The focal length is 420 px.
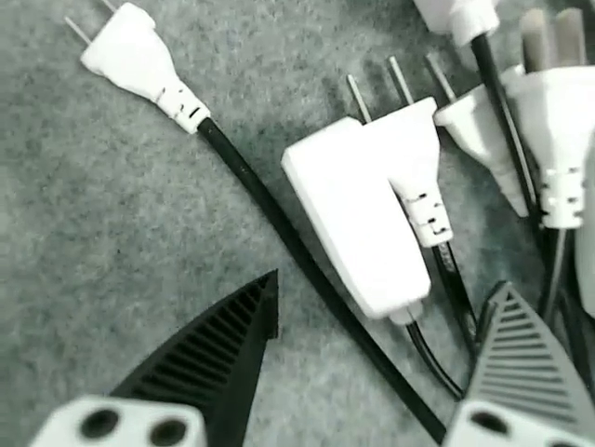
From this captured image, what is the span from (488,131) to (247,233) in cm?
7.6

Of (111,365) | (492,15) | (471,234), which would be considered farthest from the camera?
(111,365)

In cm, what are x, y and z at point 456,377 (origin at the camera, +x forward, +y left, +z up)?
(13.0, -4.9, -4.7)

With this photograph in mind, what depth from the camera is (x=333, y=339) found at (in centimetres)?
13.5

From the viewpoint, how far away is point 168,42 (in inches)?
5.22

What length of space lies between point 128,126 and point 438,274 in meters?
0.109

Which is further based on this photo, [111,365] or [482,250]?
[111,365]

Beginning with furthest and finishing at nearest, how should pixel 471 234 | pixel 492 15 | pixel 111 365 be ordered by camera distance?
pixel 111 365
pixel 471 234
pixel 492 15

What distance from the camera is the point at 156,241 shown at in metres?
0.141

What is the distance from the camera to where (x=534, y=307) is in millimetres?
124

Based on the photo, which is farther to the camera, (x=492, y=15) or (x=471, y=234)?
(x=471, y=234)

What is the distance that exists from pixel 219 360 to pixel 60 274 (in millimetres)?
85

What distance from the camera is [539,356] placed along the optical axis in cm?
8.9

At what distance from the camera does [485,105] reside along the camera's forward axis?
0.112m

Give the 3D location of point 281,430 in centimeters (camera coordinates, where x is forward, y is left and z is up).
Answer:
(14.1, 0.5, -6.9)

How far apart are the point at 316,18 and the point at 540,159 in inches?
2.90

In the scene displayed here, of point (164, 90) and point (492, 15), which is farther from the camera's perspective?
point (164, 90)

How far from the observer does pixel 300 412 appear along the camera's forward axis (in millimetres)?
139

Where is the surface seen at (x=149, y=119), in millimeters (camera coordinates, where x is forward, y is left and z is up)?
(136, 48, 34)

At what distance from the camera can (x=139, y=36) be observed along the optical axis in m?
0.123

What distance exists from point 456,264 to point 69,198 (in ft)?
0.419

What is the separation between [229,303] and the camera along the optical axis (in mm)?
113

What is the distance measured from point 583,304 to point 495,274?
2.5 centimetres
